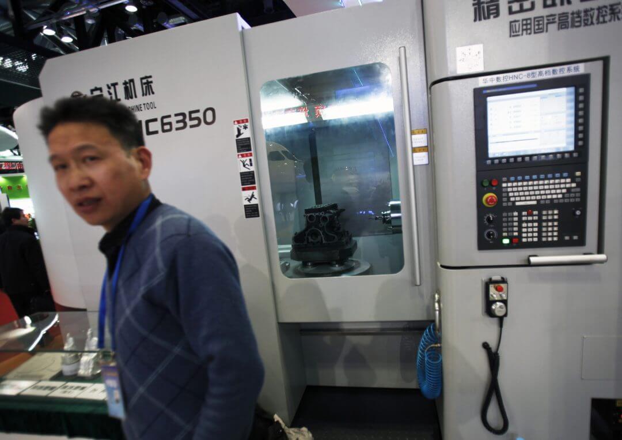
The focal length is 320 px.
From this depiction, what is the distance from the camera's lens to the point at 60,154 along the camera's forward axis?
2.55ft

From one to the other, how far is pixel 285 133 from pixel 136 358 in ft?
5.37

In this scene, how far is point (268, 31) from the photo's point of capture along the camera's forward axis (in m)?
1.74

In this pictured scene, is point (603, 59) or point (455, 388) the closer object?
point (603, 59)

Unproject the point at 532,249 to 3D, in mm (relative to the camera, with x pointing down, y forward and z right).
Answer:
(130, 1403, 983)

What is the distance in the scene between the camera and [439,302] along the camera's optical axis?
5.34 ft

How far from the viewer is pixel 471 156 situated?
1.38m

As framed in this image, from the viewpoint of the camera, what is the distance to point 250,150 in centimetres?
181

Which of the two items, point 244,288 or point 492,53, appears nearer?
point 492,53

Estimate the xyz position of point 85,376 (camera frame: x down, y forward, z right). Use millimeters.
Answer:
(705, 1427, -1018)

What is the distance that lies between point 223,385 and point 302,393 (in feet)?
6.13

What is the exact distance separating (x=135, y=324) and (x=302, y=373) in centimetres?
187

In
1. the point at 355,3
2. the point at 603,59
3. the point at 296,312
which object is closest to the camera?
the point at 603,59

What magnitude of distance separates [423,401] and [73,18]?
5.12m

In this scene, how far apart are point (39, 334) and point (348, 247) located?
163 centimetres

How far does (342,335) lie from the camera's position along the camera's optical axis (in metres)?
2.35

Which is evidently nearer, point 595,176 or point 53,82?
point 595,176

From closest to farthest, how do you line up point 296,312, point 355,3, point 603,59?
1. point 603,59
2. point 296,312
3. point 355,3

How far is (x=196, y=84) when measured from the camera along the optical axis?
5.98ft

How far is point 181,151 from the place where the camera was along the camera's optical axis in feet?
6.24

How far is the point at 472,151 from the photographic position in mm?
1380

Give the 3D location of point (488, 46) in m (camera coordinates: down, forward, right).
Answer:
(-0.73, 1.33, 0.75)

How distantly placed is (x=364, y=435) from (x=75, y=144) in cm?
217
